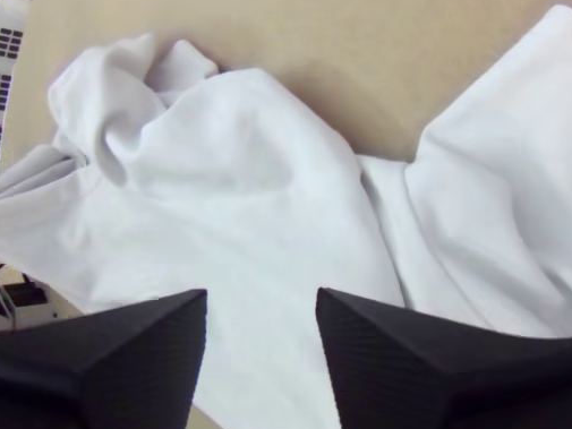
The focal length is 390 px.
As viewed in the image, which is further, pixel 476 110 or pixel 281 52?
pixel 281 52

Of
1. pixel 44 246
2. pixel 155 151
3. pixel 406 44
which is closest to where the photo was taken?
pixel 406 44

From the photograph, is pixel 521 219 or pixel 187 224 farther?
pixel 187 224

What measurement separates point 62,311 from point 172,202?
30.3 centimetres

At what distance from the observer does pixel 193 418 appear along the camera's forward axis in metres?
0.300

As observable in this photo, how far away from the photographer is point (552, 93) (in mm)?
155

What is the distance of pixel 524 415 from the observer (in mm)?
39

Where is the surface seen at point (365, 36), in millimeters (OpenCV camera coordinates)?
(47, -103, 208)

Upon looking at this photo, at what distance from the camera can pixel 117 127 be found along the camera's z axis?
0.771 feet

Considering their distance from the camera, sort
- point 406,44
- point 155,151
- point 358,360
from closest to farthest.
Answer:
point 358,360, point 406,44, point 155,151

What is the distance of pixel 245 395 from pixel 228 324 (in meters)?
0.056

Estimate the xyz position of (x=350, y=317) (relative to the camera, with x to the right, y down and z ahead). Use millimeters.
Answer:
(14, 22, 82)

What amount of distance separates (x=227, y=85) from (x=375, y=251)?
4.90 inches

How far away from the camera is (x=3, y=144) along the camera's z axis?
54.6 centimetres

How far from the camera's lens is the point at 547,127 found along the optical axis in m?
0.159

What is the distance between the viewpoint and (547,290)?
0.162 metres

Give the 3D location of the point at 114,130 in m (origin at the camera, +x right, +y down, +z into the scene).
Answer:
(-0.112, -0.055, 0.235)

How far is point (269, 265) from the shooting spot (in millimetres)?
231

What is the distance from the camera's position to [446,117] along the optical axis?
7.27 inches

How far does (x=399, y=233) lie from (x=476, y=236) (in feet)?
0.138

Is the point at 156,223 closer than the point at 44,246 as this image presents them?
Yes

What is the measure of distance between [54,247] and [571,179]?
0.391m

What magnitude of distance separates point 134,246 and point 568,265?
296 millimetres
